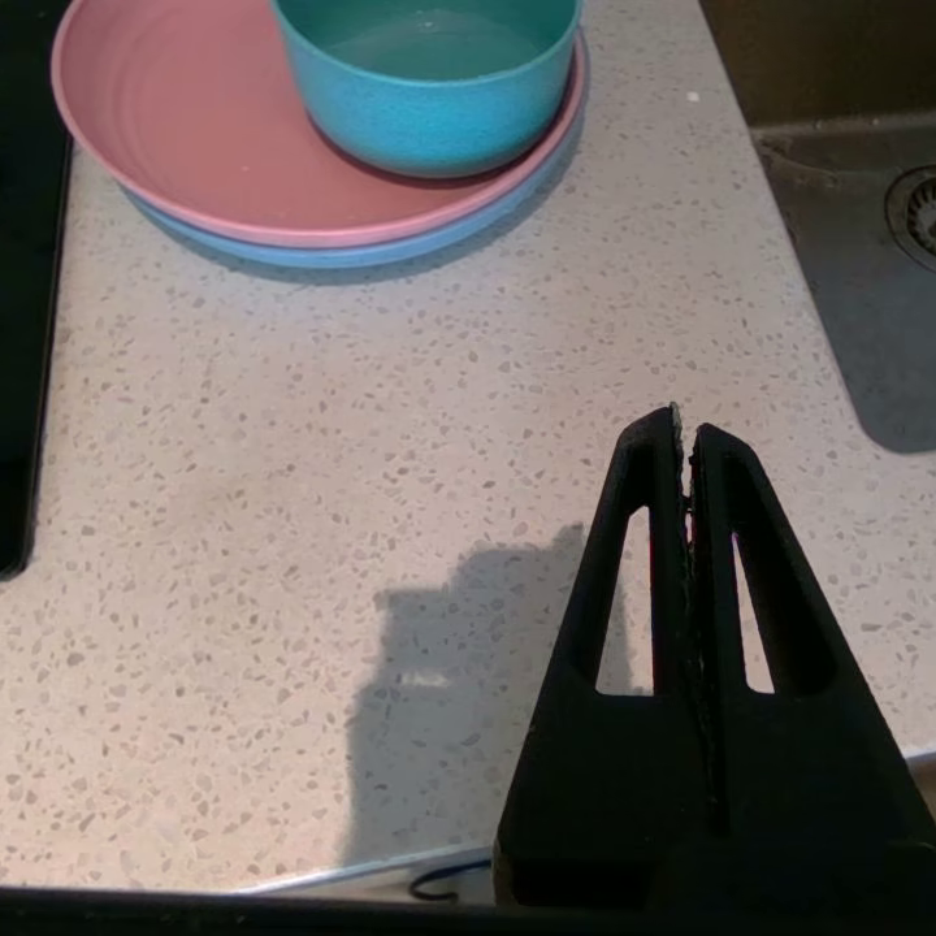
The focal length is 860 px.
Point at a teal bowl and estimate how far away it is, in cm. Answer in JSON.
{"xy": [393, 86], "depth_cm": 28.9}
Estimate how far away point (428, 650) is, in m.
0.273
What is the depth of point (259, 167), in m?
0.339
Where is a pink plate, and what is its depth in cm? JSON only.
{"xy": [180, 105], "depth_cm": 34.2}
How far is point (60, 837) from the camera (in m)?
0.242
